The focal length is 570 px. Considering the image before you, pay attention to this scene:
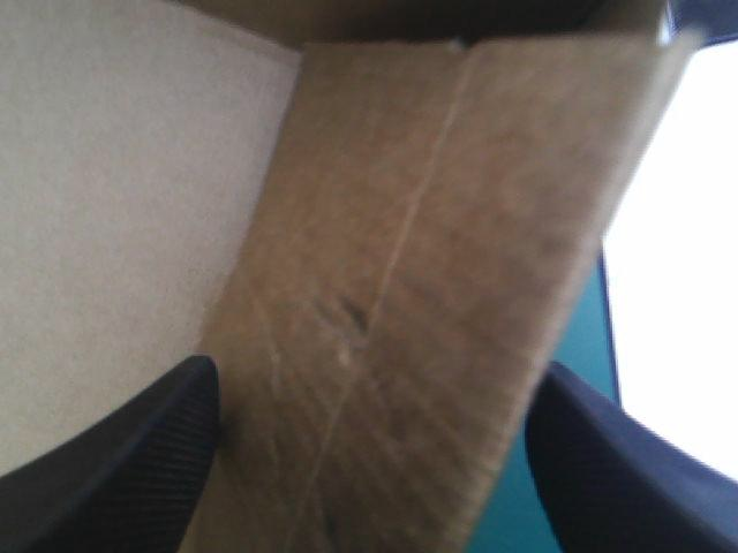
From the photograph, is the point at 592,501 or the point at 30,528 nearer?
the point at 30,528

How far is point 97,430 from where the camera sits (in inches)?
3.44

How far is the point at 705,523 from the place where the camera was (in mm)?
66

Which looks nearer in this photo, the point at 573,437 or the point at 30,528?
the point at 30,528

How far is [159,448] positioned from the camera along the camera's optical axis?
3.62 inches

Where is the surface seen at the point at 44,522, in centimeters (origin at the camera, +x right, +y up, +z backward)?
(-3.6, -3.0, -6.3)

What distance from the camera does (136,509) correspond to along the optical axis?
83 millimetres

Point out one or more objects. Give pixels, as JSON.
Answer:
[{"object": "raised wall", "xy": [391, 288]}]

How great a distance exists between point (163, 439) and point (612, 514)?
0.230ft

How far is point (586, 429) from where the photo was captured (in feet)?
0.309

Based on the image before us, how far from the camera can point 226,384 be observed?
0.154 metres

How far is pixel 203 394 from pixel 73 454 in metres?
0.031

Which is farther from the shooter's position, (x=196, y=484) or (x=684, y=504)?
(x=196, y=484)

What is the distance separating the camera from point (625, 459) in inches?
3.26

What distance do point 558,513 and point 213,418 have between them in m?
0.069

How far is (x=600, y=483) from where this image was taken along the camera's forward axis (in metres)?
0.089

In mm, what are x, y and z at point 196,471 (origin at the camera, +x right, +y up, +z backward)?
(-33, -42, -109)
